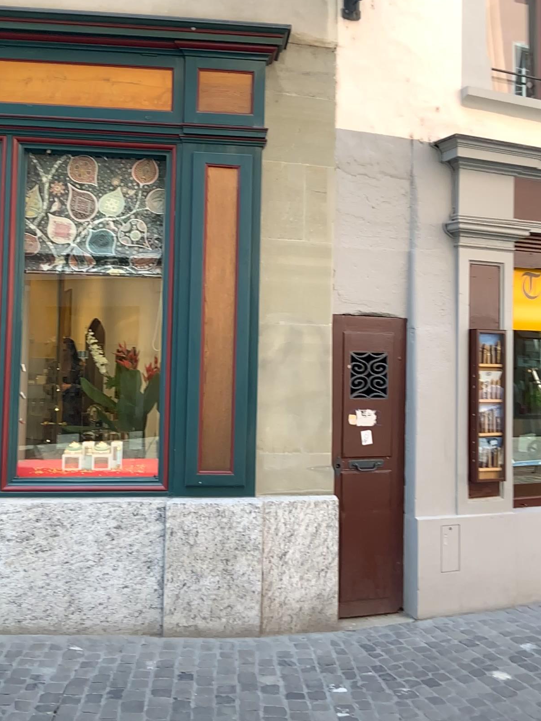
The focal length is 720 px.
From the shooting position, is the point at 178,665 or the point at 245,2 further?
the point at 245,2

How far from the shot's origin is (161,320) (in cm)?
434

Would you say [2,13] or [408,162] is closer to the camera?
[2,13]

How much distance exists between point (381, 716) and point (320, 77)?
142 inches

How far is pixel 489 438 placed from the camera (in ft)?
16.0

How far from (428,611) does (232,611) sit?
4.24ft

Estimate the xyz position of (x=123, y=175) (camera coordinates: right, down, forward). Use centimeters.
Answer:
(-90, -114, 440)

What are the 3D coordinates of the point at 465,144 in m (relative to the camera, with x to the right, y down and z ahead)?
(1.30, -1.44, 4.76)

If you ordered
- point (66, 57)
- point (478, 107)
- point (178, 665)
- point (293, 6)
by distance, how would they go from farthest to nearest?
1. point (478, 107)
2. point (293, 6)
3. point (66, 57)
4. point (178, 665)

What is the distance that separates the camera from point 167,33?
414cm

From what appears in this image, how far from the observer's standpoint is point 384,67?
468 cm

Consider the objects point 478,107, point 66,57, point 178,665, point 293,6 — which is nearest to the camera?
point 178,665

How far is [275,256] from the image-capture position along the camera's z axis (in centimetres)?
440

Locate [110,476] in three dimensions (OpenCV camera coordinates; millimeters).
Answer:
(-956, 691, 4336)

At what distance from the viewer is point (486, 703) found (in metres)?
3.54

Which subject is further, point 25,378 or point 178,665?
point 25,378

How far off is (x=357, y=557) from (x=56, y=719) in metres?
2.07

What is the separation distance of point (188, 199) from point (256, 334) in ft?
2.97

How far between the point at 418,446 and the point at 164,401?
1647 millimetres

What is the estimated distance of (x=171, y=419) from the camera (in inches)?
169

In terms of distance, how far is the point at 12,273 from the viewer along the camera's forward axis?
13.9 ft

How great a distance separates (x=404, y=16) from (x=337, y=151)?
1087 mm

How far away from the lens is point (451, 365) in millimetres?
4764
